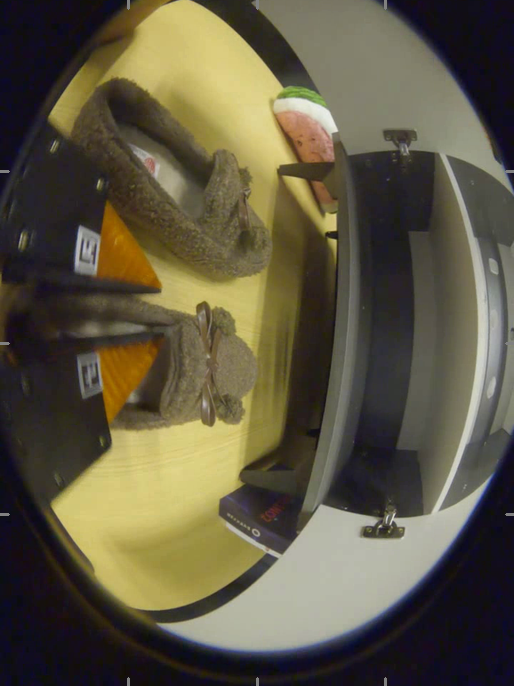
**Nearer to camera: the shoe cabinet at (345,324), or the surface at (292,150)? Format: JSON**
{"result": "shoe cabinet at (345,324)"}

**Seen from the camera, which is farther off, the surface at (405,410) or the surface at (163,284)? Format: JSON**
{"result": "surface at (405,410)"}

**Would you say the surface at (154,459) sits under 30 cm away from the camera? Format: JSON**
{"result": true}

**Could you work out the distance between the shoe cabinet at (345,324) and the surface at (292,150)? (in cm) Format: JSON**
{"result_cm": 37.8}

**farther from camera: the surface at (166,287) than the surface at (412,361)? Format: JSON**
{"result": false}

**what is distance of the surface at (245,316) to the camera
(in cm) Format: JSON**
{"result_cm": 25.7}

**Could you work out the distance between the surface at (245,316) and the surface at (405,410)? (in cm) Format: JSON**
{"result_cm": 41.9}

